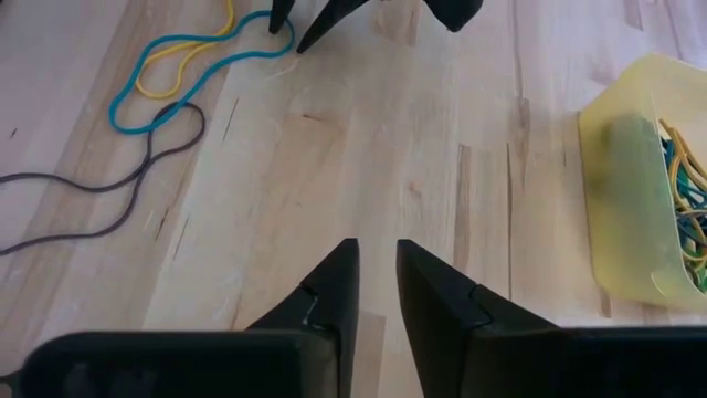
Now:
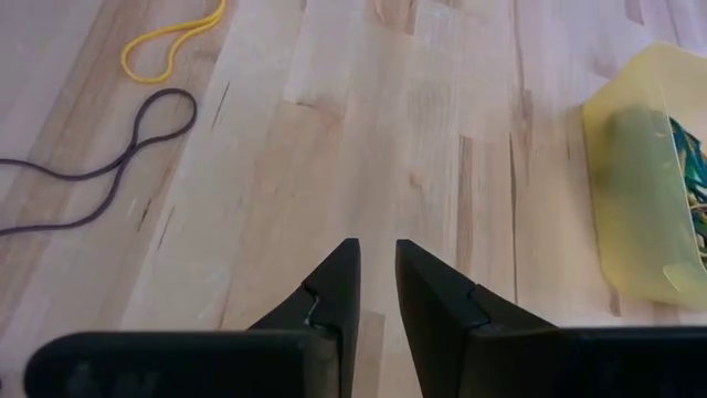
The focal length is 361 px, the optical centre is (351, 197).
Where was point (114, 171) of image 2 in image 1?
[133, 183]
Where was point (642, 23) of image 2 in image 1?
[641, 29]
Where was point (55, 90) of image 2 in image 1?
[78, 107]
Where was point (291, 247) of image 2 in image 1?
[297, 253]
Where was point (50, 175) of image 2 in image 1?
[75, 187]
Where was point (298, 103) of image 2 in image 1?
[304, 115]
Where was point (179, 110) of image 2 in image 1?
[191, 123]
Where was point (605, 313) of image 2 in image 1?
[597, 314]
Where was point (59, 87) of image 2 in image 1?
[81, 105]
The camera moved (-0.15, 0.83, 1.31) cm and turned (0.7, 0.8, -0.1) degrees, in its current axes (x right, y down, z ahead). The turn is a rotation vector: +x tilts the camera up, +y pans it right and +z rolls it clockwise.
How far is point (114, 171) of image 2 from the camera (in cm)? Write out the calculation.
Same point in image 1: (133, 183)
Lens distortion: small
Without the rotation = (133, 183) rotated by (-0.7, -0.8, 0.1) degrees = (126, 187)
Disparity in y = 187 - 171 = 16 px
Pixels from centre = 187 - 197 = -10 px
Depth = (focal length * move down - pixels from centre * move ahead) / disparity = (361 * 0.83 - (-10) * 1.31) / 16 = (299.63 - (-13.1)) / 16 = 312.73 / 16 = 19.5 cm
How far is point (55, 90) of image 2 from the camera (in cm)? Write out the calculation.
Same point in image 1: (78, 107)
Lens distortion: small
Without the rotation = (78, 107) rotated by (-0.7, -0.8, 0.1) degrees = (71, 110)
Disparity in y = 110 - 90 = 20 px
Pixels from centre = 110 - 197 = -87 px
Depth = (focal length * move down - pixels from centre * move ahead) / disparity = (361 * 0.83 - (-87) * 1.31) / 20 = (299.63 - (-113.97)) / 20 = 413.6 / 20 = 20.7 cm
